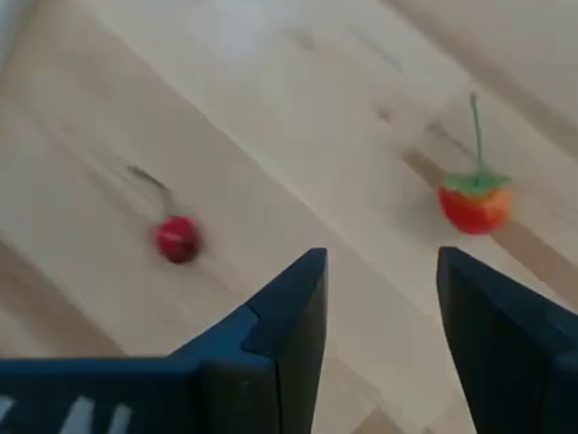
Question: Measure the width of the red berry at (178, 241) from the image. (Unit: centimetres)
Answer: 1.9 cm

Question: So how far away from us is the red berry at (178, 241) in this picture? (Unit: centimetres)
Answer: 19.6 cm

